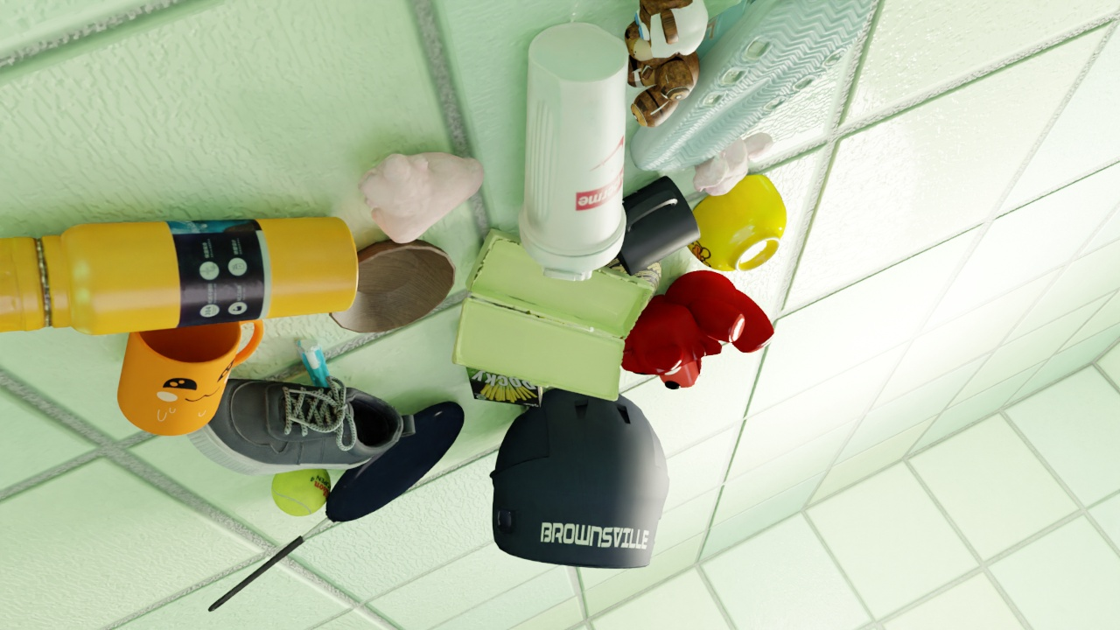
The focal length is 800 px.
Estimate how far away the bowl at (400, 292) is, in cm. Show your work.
Opposite edges: (330, 315), (454, 268)
Actual span across the line of sight ≈ 11.8 cm
Apparent span = √((454 − 330)² + (315 − 268)²) = 133 px
Distance = focal length × actual span ÷ apparent span = 800 × 11.8 ÷ 133 = 71.0 cm
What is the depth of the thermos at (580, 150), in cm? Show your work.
Opposite edges: (575, 22), (572, 280)
Actual span across the line of sight ≈ 21.0 cm
Apparent span = √((575 − 572)² + (280 − 22)²) = 258 px
Distance = focal length × actual span ÷ apparent span = 800 × 21.0 ÷ 258 = 65.1 cm
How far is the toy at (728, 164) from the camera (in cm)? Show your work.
Opposite edges: (695, 189), (772, 139)
Actual span across the line of sight ≈ 9.0 cm
Apparent span = √((772 − 695)² + (189 − 139)²) = 92 px
Distance = focal length × actual span ÷ apparent span = 800 × 9.0 ÷ 92 = 78.3 cm
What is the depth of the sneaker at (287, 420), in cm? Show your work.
Opposite edges: (188, 436), (412, 431)
Actual span across the line of sight ≈ 21.6 cm
Apparent span = √((412 − 188)² + (436 − 431)²) = 224 px
Distance = focal length × actual span ÷ apparent span = 800 × 21.6 ÷ 224 = 77.1 cm
